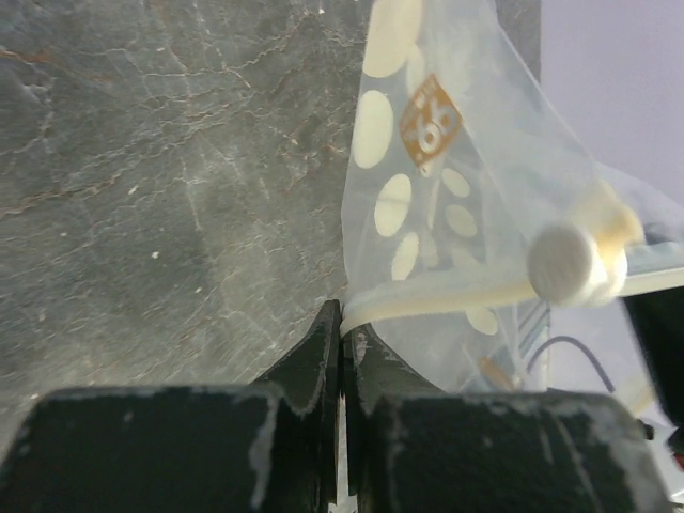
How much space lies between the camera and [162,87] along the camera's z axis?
6.59 inches

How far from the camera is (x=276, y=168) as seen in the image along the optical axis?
0.217 meters

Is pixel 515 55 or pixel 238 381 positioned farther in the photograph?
pixel 515 55

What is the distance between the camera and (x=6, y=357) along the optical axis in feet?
0.440

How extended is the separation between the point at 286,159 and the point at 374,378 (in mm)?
165

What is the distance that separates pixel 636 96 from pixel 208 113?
0.583 meters

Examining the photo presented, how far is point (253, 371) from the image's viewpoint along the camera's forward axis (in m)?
0.215

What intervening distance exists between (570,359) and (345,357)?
712 mm

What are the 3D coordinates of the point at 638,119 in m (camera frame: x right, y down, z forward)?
(0.383, -0.181, 0.544)

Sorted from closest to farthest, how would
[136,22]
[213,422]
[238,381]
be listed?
1. [213,422]
2. [136,22]
3. [238,381]

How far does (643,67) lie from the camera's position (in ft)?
1.732

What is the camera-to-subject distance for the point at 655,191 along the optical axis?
0.554 m

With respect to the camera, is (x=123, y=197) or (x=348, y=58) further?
(x=348, y=58)

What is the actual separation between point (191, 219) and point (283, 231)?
54 mm

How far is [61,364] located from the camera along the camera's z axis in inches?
5.76

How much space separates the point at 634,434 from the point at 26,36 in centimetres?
18.1

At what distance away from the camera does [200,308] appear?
18.9 cm

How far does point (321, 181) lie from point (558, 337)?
24.10 inches

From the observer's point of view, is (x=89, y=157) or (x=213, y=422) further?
(x=89, y=157)

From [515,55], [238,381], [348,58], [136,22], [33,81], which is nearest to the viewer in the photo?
[33,81]

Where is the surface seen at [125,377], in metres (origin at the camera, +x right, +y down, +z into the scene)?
(-0.089, 0.048, 0.164)

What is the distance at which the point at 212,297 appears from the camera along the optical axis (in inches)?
7.59

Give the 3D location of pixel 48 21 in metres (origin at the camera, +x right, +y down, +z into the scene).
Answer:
(-0.099, -0.077, 0.136)
